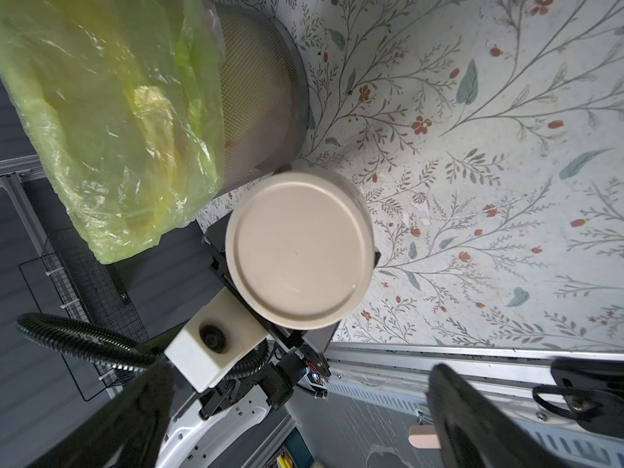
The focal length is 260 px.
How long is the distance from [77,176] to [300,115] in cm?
26.3

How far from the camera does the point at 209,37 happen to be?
0.225m

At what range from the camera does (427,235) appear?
319 mm

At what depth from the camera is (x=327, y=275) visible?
0.438ft

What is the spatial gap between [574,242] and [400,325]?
23.2 centimetres

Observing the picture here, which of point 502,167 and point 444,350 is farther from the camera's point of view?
point 444,350

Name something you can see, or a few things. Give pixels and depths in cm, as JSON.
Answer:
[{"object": "bin", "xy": [264, 80], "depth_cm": 30.7}, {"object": "lid", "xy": [299, 250], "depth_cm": 13.5}]

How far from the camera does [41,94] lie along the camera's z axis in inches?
5.99

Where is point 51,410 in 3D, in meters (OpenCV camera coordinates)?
(-0.609, 0.384, 0.595)

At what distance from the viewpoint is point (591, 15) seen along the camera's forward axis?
7.09 inches

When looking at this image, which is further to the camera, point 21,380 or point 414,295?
point 21,380

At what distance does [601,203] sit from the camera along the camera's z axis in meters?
0.212

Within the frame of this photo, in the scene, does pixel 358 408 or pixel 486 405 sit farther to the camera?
pixel 358 408

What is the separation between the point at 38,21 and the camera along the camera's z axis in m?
0.149

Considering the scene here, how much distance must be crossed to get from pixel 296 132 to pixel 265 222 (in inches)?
10.66

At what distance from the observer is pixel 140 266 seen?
776mm

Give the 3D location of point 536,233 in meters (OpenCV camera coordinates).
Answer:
(0.204, -0.001, 0.246)

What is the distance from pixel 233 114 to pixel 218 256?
15.9 cm
